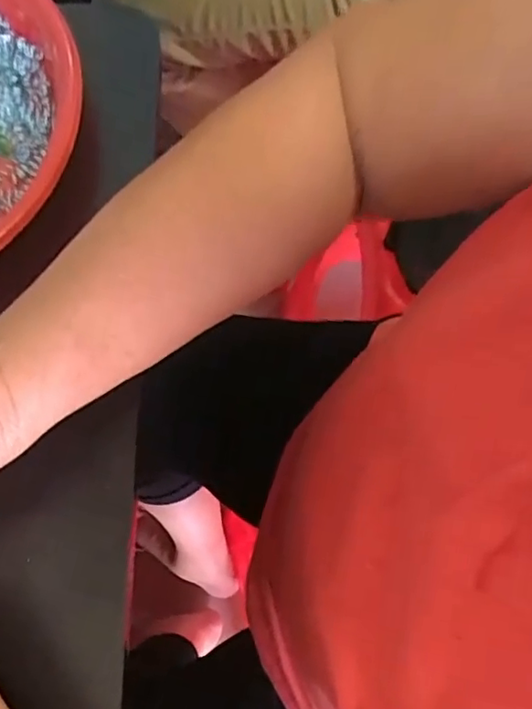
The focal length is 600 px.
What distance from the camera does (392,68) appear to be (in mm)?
261

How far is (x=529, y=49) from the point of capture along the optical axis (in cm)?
23.3

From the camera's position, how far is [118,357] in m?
0.25

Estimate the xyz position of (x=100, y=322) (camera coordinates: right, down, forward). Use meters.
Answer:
(-0.069, -0.009, 0.238)

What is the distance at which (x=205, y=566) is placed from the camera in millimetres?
832

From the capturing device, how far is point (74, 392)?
238 millimetres

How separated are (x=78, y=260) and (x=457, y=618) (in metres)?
0.20

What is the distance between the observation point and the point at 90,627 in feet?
1.06

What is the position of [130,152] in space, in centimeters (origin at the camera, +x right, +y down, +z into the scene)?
(-8.7, -11.4, 37.8)

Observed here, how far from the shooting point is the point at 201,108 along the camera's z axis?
0.86 metres

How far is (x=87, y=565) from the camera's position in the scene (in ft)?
1.20

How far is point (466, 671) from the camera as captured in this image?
0.20 m

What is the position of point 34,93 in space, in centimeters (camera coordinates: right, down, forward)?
(-13.4, -13.9, 35.1)
